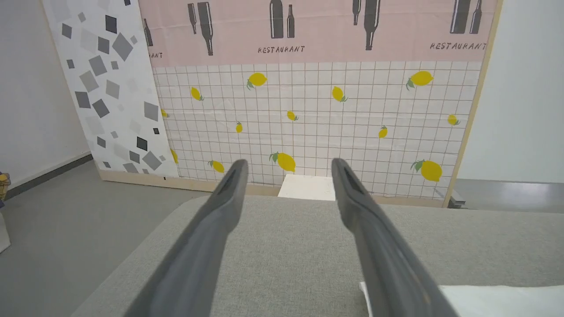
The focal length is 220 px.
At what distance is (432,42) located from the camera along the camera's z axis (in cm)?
70.6

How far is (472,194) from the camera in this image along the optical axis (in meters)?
1.035

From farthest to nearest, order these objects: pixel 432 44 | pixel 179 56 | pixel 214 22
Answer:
pixel 179 56
pixel 214 22
pixel 432 44

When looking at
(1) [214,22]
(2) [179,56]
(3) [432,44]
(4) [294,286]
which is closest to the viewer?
(4) [294,286]

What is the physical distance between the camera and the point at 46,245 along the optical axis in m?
0.865

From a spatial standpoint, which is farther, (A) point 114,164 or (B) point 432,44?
(A) point 114,164

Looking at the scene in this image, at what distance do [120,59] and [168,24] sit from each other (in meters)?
0.301

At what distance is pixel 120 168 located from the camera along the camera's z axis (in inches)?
48.66

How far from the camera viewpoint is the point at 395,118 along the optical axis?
2.702ft

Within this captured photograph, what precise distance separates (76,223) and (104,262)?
1.224ft

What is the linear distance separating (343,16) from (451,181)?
0.772 meters

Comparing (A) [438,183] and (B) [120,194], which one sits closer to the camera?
(A) [438,183]

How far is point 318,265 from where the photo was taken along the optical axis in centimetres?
30.0

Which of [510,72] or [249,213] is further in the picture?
[510,72]

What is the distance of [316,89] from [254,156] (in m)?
0.411

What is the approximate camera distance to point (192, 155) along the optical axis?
3.579 ft

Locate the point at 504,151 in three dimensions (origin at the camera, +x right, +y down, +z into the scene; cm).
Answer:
(103.5, 0.2, 95.3)

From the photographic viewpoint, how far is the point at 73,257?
2.658 feet

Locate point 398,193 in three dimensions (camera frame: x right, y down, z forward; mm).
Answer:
(520, 187, 942)

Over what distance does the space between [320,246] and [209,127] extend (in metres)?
0.819

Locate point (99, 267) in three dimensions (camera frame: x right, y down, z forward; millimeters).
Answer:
(-667, 432, 770)

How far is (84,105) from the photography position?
43.18 inches

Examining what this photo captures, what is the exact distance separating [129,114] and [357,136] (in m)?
1.083
